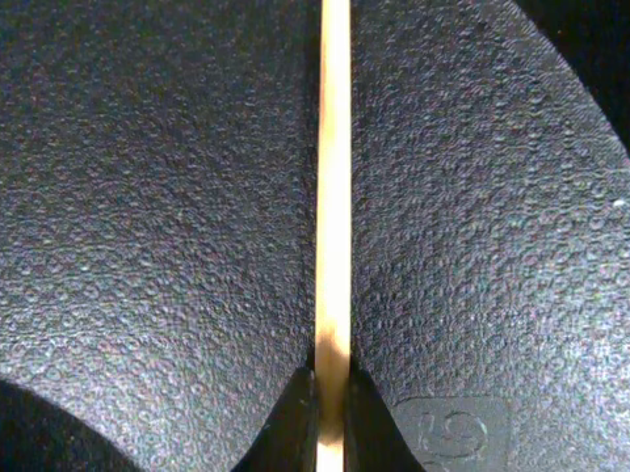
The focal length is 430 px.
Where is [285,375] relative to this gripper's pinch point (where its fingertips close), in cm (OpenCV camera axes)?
(-0.8, -0.2, 0.3)

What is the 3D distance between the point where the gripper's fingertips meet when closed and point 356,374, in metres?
0.010

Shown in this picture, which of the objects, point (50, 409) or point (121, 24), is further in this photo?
point (50, 409)

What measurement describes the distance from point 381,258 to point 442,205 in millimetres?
17

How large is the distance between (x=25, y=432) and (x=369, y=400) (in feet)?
0.288

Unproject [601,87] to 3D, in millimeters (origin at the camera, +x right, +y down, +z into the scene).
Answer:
(56, -29, 80)

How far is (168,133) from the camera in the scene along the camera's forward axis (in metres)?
0.086

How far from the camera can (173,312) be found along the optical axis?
0.095 metres

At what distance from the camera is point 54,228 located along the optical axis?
0.092m

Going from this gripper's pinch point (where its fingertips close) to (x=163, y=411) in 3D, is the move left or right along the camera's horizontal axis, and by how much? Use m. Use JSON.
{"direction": "left", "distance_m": 0.038}

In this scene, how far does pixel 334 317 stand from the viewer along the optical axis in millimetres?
92

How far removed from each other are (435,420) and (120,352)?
0.245 feet

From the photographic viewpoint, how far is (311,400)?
0.267 feet

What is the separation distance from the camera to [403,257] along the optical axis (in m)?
0.090

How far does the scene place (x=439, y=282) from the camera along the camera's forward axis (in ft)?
0.299

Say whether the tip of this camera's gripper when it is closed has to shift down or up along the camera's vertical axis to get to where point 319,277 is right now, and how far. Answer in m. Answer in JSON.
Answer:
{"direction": "up", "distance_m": 0.026}

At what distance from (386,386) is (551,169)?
2.32 inches

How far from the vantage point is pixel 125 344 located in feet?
0.320

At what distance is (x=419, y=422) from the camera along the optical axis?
0.327ft

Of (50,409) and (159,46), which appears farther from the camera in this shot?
(50,409)

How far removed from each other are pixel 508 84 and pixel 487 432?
3.07 inches

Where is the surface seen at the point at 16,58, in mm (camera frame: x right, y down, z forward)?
(-58, -35, 83)

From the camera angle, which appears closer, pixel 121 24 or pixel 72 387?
pixel 121 24

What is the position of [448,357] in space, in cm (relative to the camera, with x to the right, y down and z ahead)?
(3.0, 2.7, 9.5)
